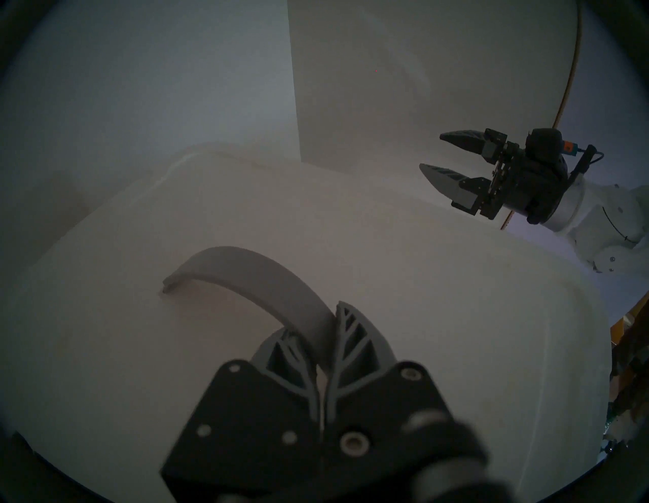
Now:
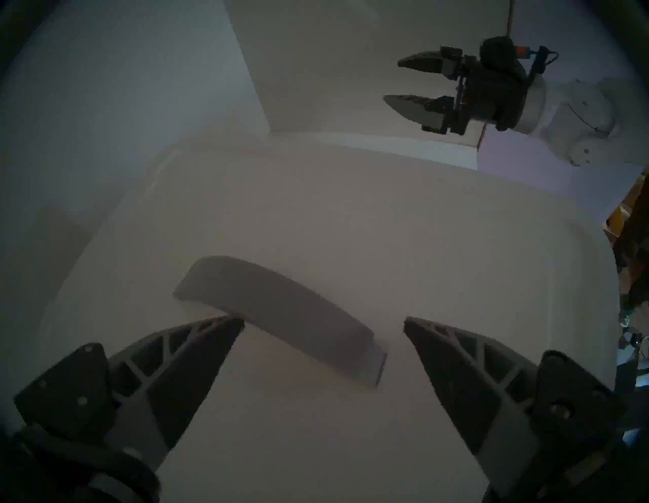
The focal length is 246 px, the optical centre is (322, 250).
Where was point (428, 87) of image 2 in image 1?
[465, 165]
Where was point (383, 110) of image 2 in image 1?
[414, 177]
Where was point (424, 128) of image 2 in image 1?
[454, 204]
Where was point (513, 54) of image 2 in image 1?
[559, 149]
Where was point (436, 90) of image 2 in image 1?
[473, 170]
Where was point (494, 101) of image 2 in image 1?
[532, 193]
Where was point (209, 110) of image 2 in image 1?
[250, 134]
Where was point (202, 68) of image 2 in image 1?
[254, 92]
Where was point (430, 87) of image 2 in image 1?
[468, 165]
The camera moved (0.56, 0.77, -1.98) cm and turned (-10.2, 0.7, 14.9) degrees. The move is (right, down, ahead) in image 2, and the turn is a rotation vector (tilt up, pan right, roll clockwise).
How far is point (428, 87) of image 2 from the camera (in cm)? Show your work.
Match in image 1: (465, 165)
Lens distortion: too large to triangulate
Depth by eye ≈ 44.1 cm
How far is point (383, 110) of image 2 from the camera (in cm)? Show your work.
Match in image 1: (414, 177)
Lens distortion: small
With the camera's turn undone = (414, 177) rotated by (10.2, -0.7, -14.9) degrees = (389, 104)
Parallax in x = 389 - 383 = 6 px, too small to triangulate
Depth by eye ≈ 51.9 cm
